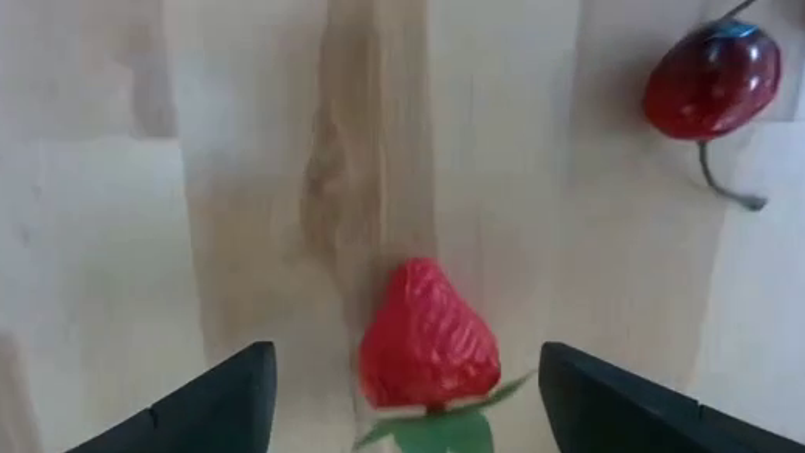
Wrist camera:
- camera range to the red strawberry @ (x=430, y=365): 10.0 centimeters.
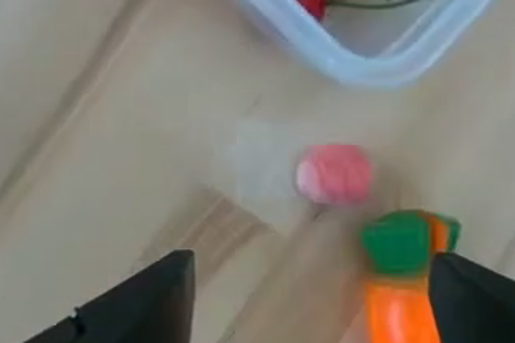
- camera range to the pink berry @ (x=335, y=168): 20.9 centimeters.
